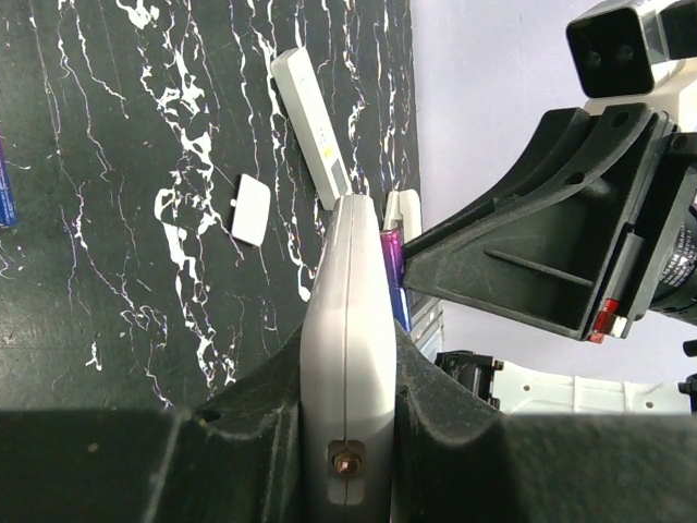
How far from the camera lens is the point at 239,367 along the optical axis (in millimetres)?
358

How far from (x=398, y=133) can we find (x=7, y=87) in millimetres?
522

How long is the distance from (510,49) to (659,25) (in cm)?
58.9

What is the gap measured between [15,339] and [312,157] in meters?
0.283

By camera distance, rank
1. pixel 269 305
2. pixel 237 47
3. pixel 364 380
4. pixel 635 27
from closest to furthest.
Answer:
pixel 364 380 < pixel 635 27 < pixel 237 47 < pixel 269 305

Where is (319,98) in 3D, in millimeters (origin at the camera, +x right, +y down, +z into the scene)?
(-26, -147, 427)

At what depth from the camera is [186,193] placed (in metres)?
0.309

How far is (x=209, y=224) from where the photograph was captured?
32.9 centimetres

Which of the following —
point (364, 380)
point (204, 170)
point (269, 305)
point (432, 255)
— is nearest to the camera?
point (364, 380)

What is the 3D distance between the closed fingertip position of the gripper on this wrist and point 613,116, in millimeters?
145

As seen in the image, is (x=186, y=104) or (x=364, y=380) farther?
(x=186, y=104)

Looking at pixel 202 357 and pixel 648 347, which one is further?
pixel 648 347

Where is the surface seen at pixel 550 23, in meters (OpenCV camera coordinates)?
(0.304, -0.358, 0.698)

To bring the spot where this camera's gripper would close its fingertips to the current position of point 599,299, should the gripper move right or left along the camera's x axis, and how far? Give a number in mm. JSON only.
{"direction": "right", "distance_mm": 104}

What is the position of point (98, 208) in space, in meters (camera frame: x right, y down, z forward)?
(-0.133, -0.028, 0.251)

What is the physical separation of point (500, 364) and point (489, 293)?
386 millimetres

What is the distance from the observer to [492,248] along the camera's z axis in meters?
0.188

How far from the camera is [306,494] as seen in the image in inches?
3.44

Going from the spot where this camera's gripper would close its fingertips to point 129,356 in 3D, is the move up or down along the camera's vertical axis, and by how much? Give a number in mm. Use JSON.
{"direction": "down", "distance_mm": 35}

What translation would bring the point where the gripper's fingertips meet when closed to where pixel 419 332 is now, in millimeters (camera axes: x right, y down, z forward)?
(116, 97, 618)

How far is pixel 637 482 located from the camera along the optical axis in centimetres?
3.0

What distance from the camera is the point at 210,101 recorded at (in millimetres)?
328

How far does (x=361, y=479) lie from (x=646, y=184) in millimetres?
175

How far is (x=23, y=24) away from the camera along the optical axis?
217 mm

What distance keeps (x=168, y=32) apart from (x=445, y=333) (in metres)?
0.720

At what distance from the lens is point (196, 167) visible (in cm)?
31.6
